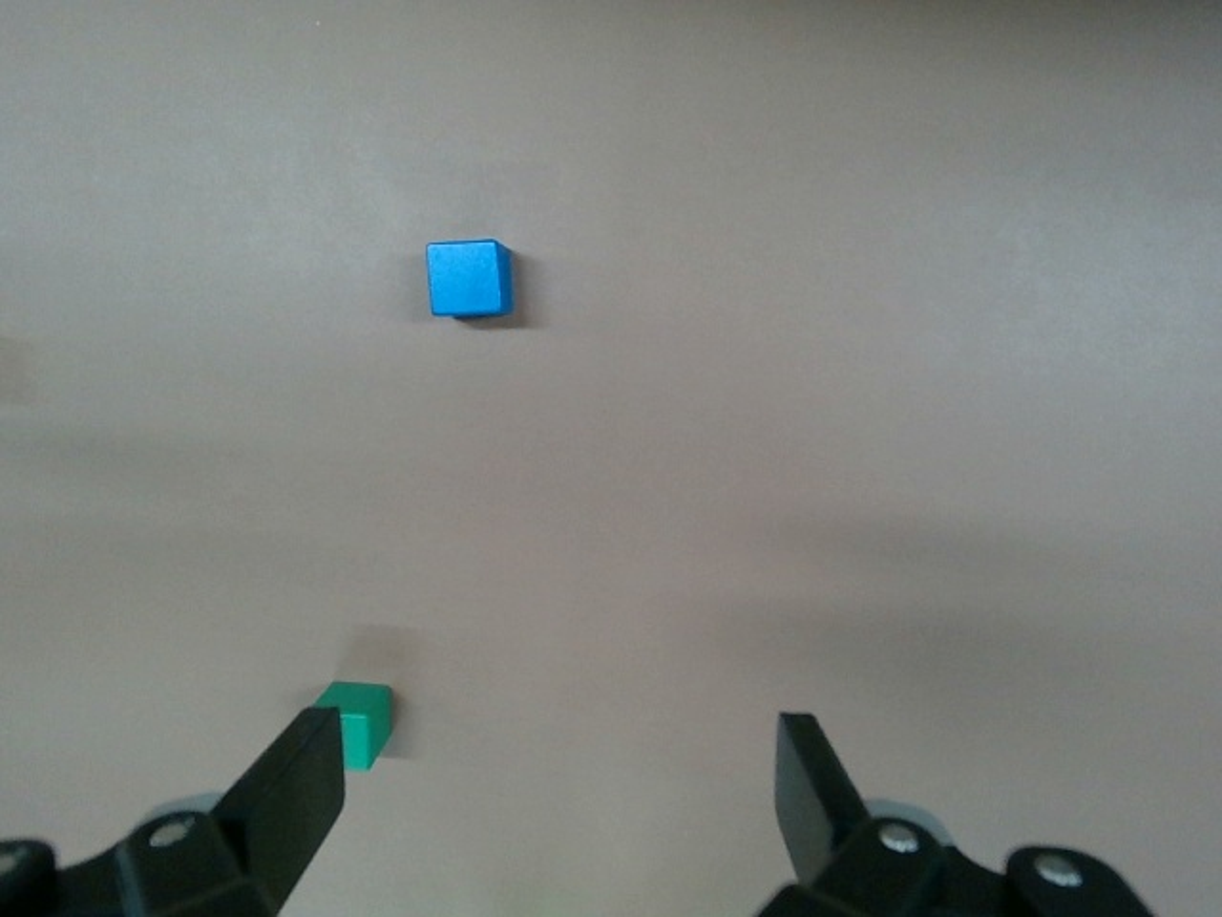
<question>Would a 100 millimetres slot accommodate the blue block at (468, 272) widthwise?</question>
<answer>Yes.</answer>
